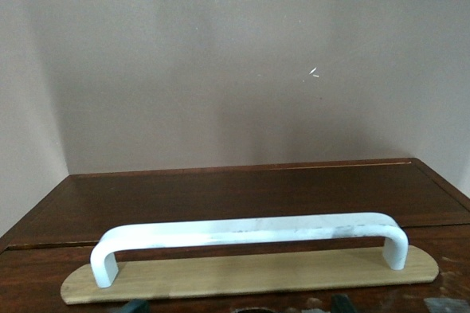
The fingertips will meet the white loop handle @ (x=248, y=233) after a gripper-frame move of 1 cm right, 4 cm up and 1 cm back.
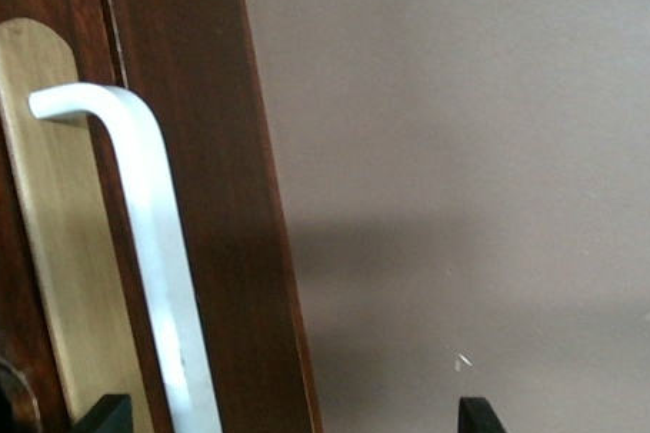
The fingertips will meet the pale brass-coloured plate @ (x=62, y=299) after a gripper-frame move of 6 cm left, 4 cm up and 1 cm back.
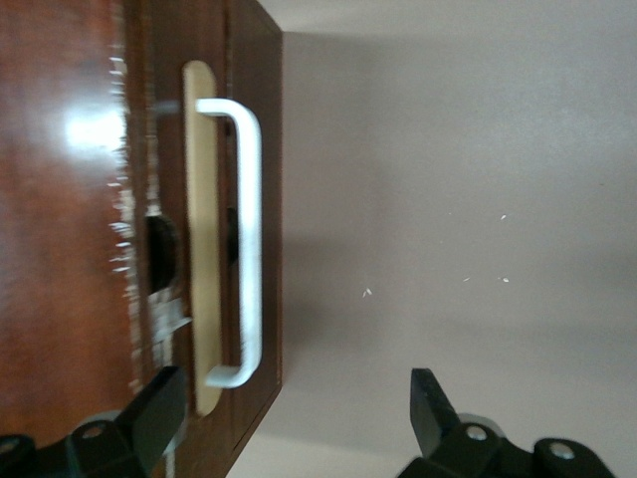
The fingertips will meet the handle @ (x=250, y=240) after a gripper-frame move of 3 cm left, 6 cm up and 5 cm forward.
